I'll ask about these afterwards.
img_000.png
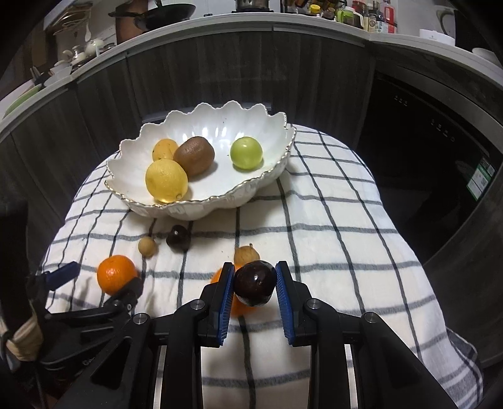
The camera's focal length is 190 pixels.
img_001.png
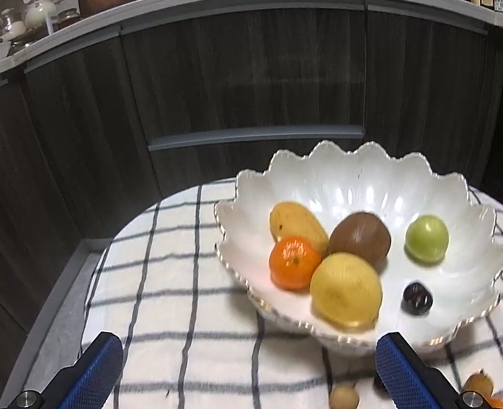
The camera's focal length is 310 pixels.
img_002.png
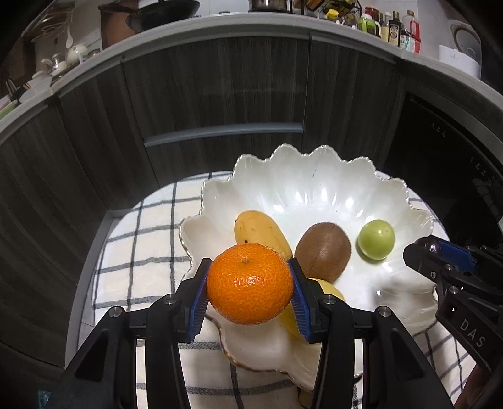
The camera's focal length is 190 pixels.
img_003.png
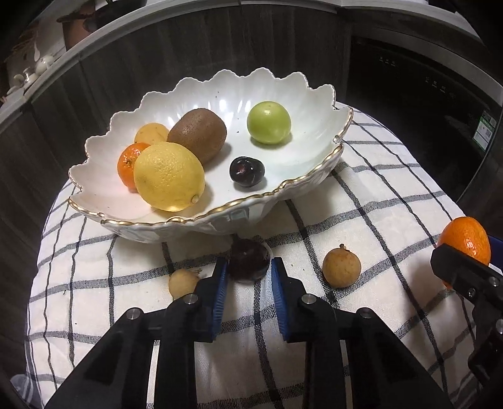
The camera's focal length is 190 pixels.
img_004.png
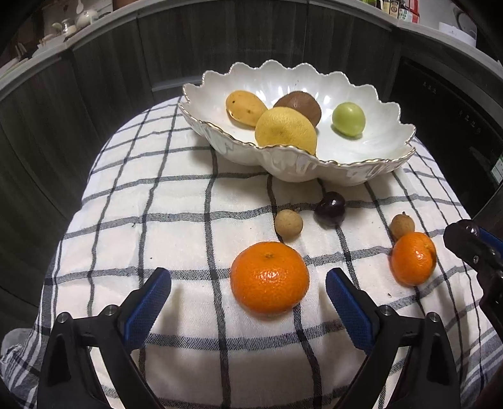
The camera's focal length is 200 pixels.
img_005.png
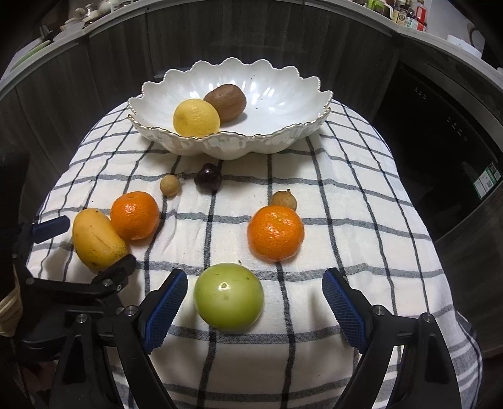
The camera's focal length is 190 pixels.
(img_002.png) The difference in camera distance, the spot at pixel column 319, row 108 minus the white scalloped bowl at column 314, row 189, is 296 millimetres.
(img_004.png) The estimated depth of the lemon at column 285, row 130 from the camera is 162 millimetres.
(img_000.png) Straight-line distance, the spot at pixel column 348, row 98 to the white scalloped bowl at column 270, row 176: 716 millimetres.
